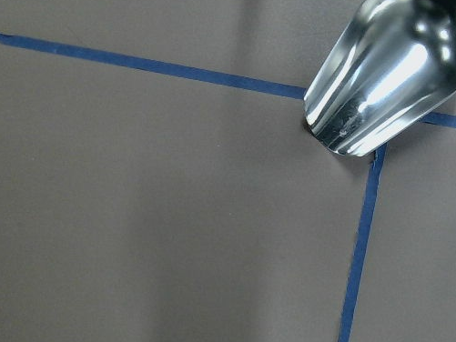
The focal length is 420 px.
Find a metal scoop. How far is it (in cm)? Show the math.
Position in the image: (410, 45)
Edges: (345, 31), (447, 98)
Size in the image = sqrt((447 - 345)**2 + (98 - 31)**2) = 122 px
True size ~ 9.5 cm
Depth = focal length * true size / size in the image = 420 * 9.5 / 122 = 32.7 cm
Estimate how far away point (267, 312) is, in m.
0.357
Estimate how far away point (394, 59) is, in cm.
33.3
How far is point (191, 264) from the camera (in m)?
0.359
